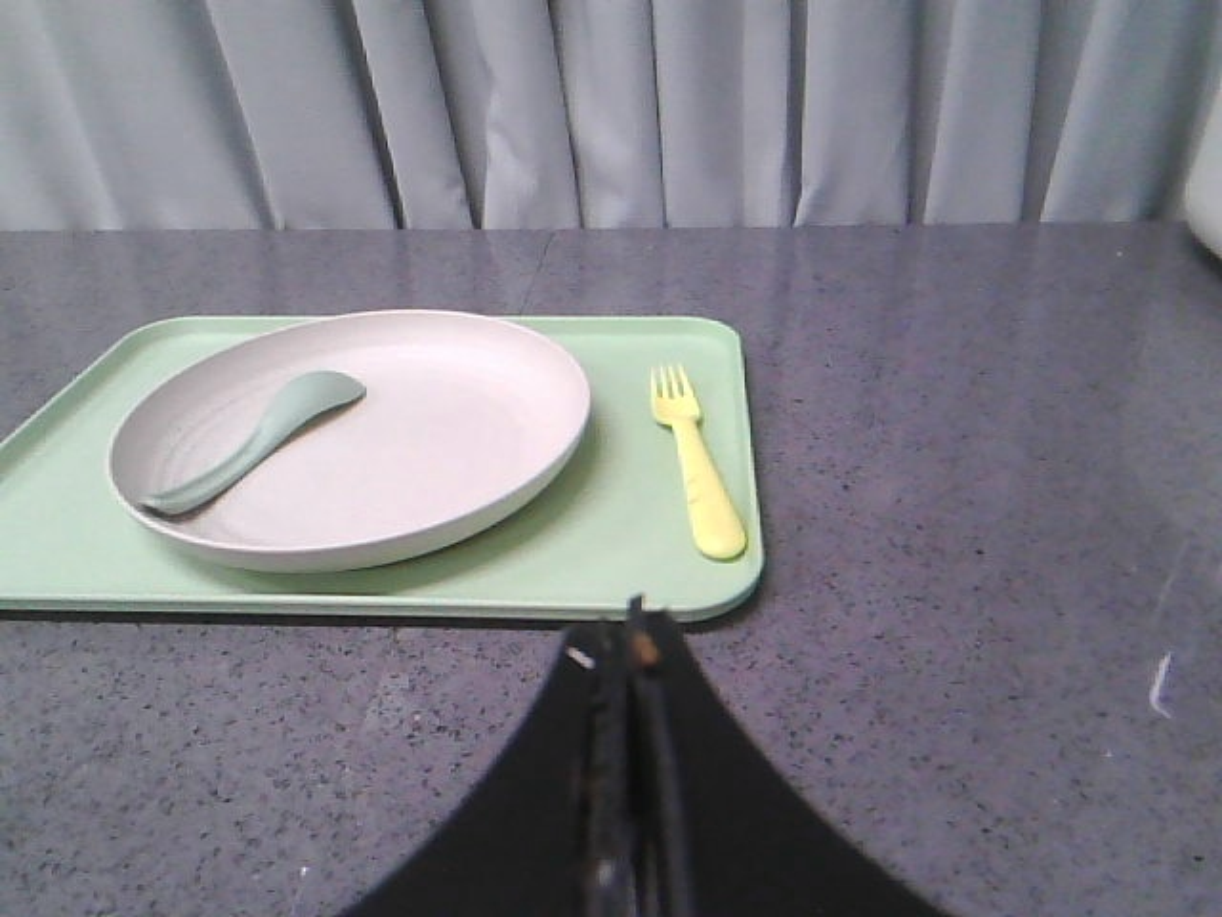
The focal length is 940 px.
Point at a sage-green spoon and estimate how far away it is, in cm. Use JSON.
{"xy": [308, 396], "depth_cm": 49.3}
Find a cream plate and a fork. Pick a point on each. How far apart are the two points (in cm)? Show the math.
Cream plate: at (468, 419), depth: about 50.0 cm
Fork: at (718, 533), depth: about 39.6 cm
Difference across the image: about 13.1 cm
Depth difference = 50.0 - 39.6 = 10.4 cm
Distance = sqrt(difference across the image^2 + depth difference^2) = sqrt(13.1^2 + 10.4^2) = 16.7 cm
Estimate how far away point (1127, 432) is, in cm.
46.8
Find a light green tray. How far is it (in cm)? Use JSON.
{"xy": [604, 539], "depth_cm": 40.7}
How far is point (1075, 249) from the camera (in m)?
0.68
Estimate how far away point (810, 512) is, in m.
0.42
